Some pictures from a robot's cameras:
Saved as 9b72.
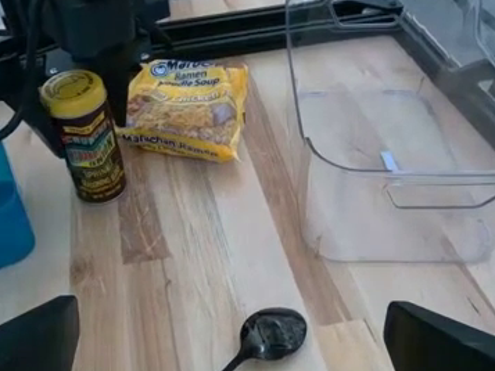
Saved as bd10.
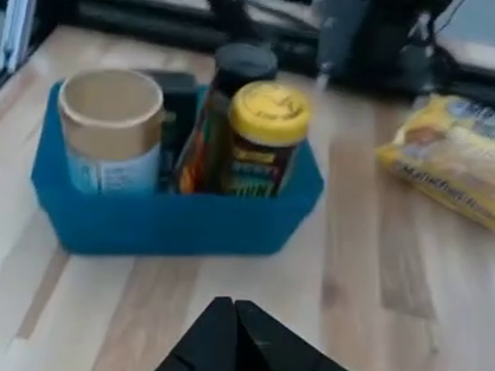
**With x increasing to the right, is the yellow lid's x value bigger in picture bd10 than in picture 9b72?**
Yes

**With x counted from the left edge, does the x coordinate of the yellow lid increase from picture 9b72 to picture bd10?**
Yes

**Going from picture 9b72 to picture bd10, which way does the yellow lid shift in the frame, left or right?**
Right

